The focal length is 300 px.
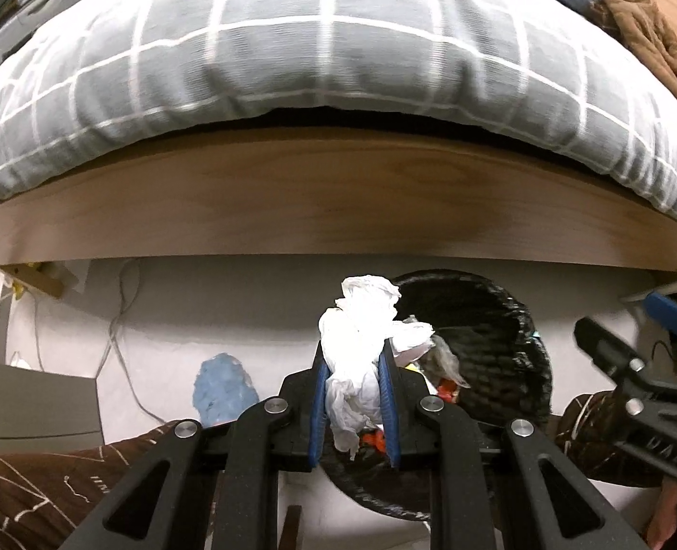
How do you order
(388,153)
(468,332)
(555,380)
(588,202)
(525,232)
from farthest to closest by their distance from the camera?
(555,380)
(468,332)
(525,232)
(588,202)
(388,153)

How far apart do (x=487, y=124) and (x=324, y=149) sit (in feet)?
0.315

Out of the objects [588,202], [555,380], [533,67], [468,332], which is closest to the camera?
[533,67]

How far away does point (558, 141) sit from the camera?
0.398 ft

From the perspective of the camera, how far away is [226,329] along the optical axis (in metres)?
0.522

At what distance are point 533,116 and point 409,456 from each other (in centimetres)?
16.0

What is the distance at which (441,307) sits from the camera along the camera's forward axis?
365 mm

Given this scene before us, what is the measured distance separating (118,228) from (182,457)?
0.286 metres

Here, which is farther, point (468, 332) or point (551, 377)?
point (468, 332)

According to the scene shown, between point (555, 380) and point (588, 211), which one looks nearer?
point (588, 211)

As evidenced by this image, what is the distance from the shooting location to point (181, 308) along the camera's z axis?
1.741 feet

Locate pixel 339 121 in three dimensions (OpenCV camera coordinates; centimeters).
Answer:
(0.0, -9.1, 15.8)

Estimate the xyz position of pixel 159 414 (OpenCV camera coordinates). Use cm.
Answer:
(-36.2, 27.5, 46.0)

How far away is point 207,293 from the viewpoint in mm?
543

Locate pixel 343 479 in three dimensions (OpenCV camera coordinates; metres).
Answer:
(0.003, 0.191, 0.227)

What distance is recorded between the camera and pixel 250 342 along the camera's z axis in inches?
20.35

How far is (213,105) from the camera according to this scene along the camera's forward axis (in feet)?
0.361

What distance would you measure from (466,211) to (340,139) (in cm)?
13.0

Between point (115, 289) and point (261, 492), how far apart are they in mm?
701

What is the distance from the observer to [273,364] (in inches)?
20.00

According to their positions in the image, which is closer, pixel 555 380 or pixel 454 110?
pixel 454 110

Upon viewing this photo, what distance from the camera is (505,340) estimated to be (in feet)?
1.058

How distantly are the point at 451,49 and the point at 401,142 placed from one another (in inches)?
2.87
